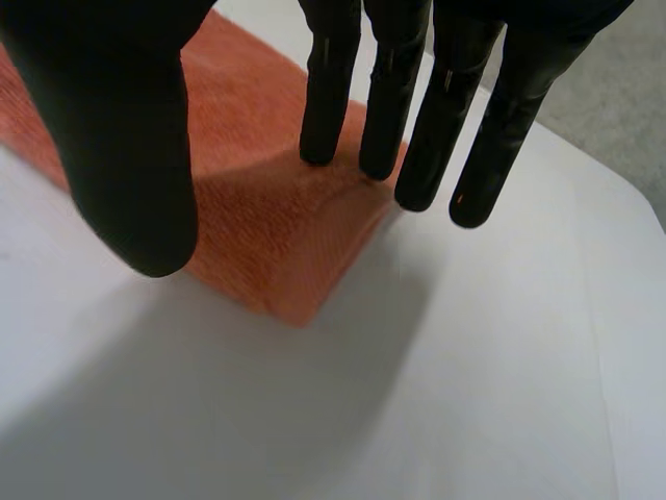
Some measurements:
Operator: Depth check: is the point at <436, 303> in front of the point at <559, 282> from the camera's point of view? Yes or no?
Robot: Yes
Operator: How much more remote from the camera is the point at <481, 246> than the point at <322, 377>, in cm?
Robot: 10.5 cm
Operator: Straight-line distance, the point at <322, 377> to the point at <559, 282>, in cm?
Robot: 19.3 cm
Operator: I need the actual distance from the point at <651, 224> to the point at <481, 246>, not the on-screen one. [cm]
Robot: 34.6 cm
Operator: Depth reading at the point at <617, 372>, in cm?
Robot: 23.7 cm
